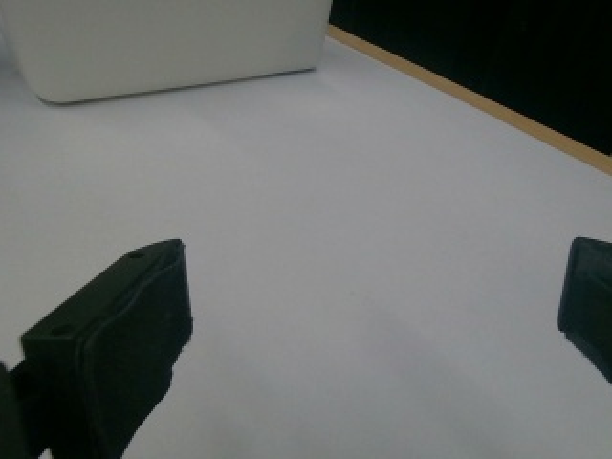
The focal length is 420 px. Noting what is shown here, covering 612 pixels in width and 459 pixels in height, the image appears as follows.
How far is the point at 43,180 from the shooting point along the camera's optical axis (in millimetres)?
255

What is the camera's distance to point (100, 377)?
0.206 ft

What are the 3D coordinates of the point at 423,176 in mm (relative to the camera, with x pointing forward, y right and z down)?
(309, 89, -40)

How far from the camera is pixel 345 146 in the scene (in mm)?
329

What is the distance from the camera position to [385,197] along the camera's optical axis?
28.3 cm

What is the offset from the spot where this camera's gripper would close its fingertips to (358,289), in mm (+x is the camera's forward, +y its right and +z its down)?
(105, 11, 25)

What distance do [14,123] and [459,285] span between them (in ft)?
1.02

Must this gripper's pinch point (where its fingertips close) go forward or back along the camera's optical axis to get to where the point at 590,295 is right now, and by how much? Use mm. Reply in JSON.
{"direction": "back", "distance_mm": 32}

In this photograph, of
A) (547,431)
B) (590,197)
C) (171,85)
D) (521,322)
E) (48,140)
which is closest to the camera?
(547,431)

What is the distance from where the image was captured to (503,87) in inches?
58.86

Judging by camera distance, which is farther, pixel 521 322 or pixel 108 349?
pixel 521 322

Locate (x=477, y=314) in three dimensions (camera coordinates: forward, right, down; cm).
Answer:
(21.3, 9.0, 4.5)

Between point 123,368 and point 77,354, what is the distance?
10 millimetres

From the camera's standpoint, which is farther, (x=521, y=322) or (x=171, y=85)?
(x=171, y=85)

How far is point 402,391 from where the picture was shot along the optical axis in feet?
0.58

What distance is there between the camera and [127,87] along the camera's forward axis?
33.8cm

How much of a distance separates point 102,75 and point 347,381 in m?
0.29

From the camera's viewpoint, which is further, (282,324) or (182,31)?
(182,31)

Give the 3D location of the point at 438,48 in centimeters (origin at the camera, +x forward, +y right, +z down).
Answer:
(147.7, 48.6, -65.9)

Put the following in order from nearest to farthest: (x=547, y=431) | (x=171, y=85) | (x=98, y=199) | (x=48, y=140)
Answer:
(x=547, y=431) < (x=98, y=199) < (x=48, y=140) < (x=171, y=85)

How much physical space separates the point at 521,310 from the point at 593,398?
0.171 feet

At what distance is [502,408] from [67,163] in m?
0.28

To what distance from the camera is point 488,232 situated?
266 millimetres

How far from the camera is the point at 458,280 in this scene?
23.0 centimetres

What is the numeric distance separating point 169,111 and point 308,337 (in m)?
0.23

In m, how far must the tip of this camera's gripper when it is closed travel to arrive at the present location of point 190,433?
0.10

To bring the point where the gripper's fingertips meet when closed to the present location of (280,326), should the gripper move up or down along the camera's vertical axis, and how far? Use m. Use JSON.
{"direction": "down", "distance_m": 0.038}
